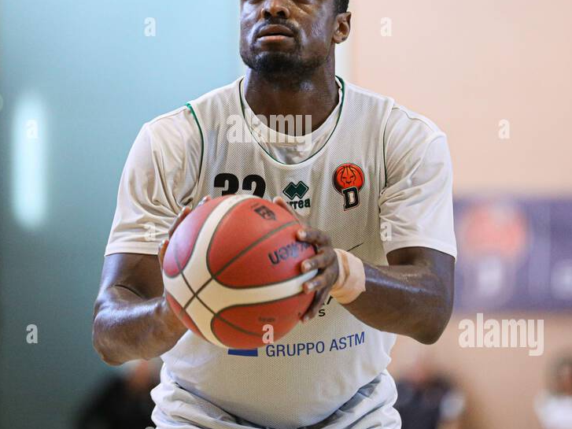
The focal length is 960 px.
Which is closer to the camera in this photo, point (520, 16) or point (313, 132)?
point (313, 132)

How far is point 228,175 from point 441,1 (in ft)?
9.51

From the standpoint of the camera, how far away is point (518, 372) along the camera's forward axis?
15.8ft

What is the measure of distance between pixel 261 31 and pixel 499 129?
284 centimetres

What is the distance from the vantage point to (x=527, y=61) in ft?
16.4

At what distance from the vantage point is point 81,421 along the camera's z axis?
15.7ft

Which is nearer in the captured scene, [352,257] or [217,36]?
[352,257]

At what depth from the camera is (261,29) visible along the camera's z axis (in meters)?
2.38

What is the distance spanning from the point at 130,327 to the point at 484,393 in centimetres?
302

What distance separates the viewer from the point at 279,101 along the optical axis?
244cm

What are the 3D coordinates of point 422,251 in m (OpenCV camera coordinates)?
(0.33, 0.09, 2.32)

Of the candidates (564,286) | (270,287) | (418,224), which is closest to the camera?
(270,287)

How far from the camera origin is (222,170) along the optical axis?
2421mm

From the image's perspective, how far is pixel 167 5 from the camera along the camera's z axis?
16.1ft

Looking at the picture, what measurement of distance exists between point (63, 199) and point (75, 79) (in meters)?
0.63

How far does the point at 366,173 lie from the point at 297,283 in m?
0.55

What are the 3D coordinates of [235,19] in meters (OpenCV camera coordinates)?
(-0.26, -1.01, 4.96)

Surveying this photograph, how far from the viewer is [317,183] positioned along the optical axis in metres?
2.42

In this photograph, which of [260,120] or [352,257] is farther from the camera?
[260,120]

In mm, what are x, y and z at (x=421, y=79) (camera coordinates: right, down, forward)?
(699, -699, 4961)

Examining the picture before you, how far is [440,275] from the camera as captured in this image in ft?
7.62

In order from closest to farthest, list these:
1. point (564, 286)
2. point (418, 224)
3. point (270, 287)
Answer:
point (270, 287) → point (418, 224) → point (564, 286)

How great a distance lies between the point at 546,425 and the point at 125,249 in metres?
3.05
